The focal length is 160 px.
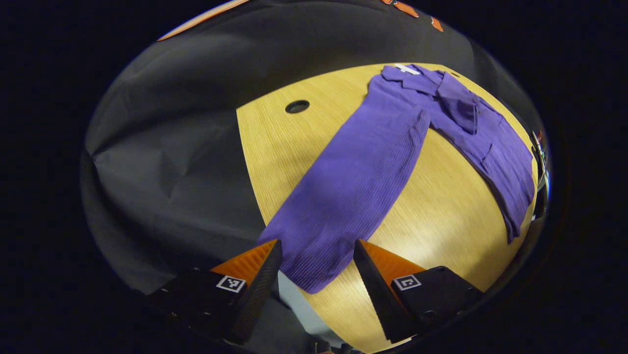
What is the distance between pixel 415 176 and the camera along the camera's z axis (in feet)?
0.588

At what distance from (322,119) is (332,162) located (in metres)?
0.098

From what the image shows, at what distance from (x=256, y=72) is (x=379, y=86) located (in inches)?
11.64

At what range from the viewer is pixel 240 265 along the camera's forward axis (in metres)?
0.085

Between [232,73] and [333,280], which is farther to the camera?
[232,73]

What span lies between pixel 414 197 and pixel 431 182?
0.129 feet

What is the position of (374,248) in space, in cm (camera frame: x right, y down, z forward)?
(5.3, 6.4, 11.6)

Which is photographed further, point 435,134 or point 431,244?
point 435,134

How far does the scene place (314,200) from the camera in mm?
179

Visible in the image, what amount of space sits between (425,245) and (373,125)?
0.202 meters

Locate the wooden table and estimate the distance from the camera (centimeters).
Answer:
(441, 216), 14.5 centimeters

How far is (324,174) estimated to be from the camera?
19.0 cm

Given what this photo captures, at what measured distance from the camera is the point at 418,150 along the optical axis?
0.595 feet

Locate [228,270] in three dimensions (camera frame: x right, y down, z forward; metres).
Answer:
(-0.054, 0.065, 0.076)

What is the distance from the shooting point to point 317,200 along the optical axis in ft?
0.587

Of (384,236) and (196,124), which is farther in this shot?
(196,124)

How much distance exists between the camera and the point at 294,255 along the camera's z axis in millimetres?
152

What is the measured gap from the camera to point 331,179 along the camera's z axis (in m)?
0.187
